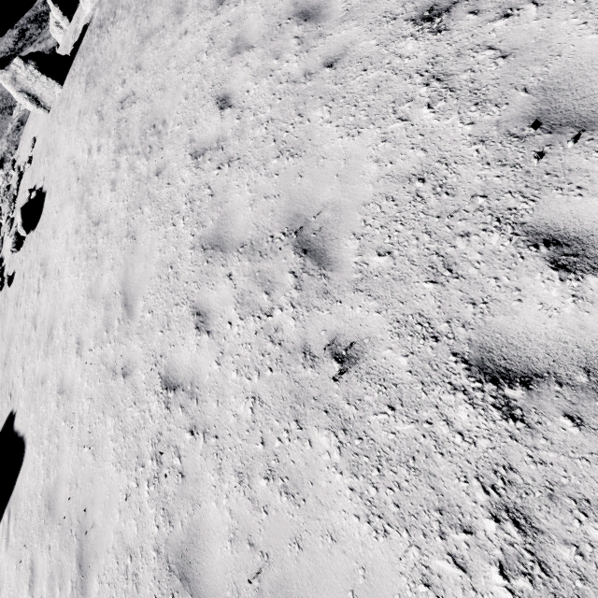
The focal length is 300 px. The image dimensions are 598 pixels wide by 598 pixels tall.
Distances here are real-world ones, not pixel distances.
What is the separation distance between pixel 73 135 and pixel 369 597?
1603cm

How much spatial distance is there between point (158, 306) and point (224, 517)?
3.32 meters

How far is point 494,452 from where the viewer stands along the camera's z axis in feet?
7.37

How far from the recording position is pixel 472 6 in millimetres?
3332

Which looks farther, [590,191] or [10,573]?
[10,573]

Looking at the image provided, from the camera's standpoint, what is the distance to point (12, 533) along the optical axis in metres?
6.48

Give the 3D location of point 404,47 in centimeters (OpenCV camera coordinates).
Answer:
(130, -311, 369)

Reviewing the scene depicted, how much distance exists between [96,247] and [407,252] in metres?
7.61

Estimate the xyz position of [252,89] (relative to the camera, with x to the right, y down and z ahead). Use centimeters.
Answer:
(-81, -366, 522)

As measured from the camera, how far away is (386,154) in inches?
135

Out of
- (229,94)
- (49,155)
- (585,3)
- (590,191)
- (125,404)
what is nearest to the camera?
(590,191)

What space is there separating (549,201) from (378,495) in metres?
2.86

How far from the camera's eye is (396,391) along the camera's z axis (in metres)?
2.72

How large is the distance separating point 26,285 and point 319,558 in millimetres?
13163

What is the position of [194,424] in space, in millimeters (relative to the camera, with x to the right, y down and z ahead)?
(-1371, 1653, 3934)

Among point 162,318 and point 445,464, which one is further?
point 162,318

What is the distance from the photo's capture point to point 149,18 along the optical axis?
31.5 ft

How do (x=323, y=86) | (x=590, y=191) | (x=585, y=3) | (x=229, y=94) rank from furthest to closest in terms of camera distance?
1. (x=229, y=94)
2. (x=323, y=86)
3. (x=585, y=3)
4. (x=590, y=191)

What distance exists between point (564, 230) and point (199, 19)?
918 cm

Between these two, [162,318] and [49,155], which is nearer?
[162,318]

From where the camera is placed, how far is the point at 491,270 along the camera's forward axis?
257cm

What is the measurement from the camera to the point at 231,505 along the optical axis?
3336 millimetres

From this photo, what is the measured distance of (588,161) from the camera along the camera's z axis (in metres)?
2.40
